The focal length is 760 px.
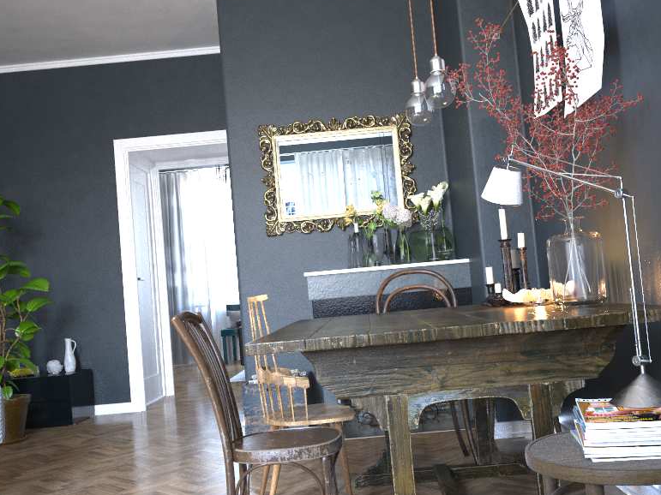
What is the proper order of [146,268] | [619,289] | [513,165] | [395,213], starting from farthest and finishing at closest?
[146,268]
[395,213]
[513,165]
[619,289]

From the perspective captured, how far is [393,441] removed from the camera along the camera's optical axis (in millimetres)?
2058

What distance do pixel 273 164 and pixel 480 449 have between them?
8.70 ft

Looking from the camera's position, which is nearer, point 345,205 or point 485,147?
point 485,147

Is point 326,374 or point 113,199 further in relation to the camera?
point 113,199

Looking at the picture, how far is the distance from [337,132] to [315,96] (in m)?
0.30

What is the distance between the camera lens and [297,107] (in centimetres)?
527

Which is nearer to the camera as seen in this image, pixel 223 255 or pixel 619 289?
pixel 619 289

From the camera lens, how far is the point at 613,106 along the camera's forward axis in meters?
2.68

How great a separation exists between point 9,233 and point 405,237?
11.7 ft

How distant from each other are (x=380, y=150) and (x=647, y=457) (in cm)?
386

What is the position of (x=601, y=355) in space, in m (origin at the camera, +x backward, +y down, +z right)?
(-2.04, 0.29, 0.73)

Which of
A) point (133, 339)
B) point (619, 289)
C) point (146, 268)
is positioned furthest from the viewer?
point (146, 268)

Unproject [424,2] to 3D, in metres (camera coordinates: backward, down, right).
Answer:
(-5.27, -1.70, 0.66)

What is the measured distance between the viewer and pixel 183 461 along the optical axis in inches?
162

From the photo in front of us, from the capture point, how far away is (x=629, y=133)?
2.54 meters

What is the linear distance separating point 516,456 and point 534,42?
1897mm

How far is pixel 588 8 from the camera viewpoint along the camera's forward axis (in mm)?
2566

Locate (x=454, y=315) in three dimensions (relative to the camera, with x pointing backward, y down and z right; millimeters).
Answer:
(-2532, 228, 416)

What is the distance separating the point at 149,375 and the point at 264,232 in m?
2.34

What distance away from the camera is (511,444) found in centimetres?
381

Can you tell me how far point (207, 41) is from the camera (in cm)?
632

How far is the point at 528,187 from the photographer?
407cm
